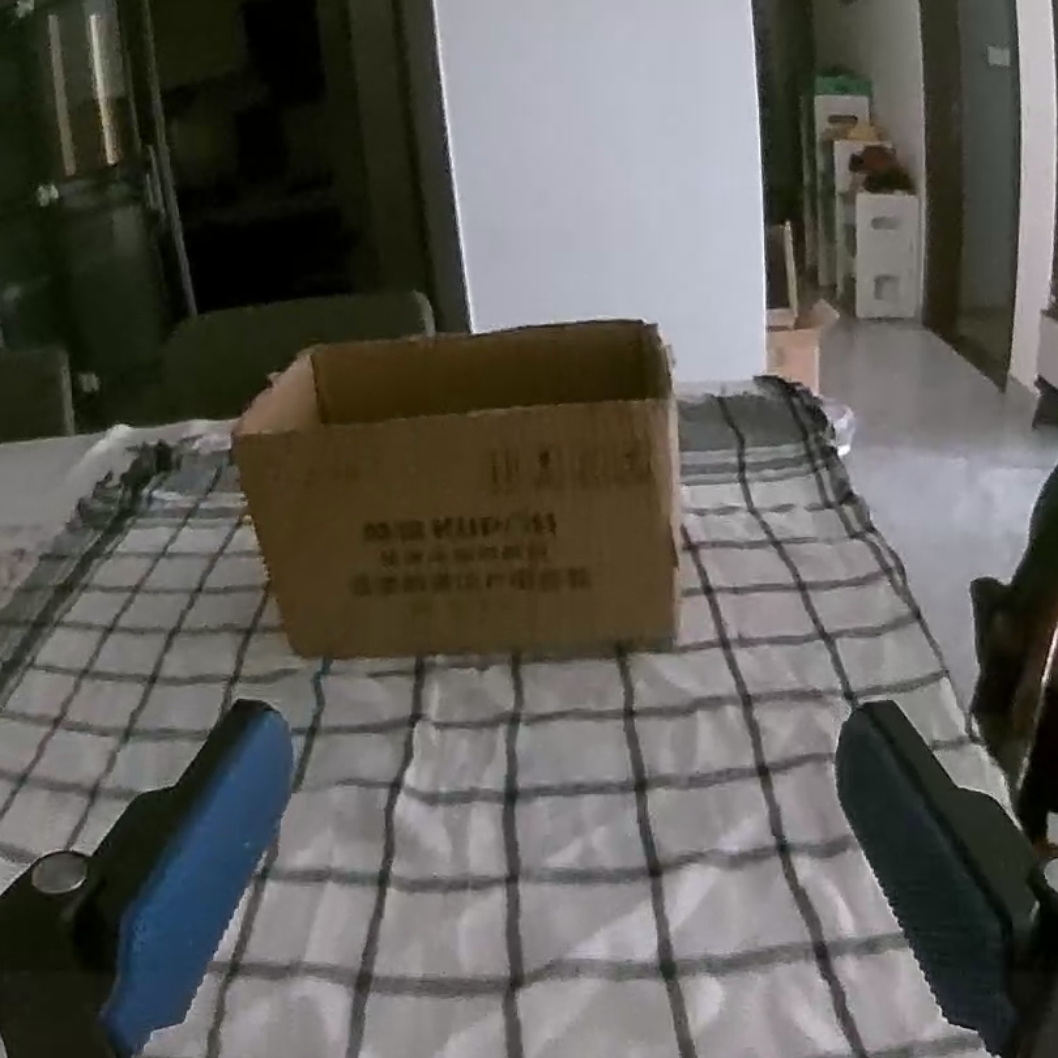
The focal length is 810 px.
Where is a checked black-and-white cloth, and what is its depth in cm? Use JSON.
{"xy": [563, 982], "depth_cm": 26.3}
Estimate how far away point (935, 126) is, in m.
2.996
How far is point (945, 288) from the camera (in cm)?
326.2
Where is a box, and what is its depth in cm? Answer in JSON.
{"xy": [439, 493], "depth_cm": 40.6}
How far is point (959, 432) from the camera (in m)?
2.356
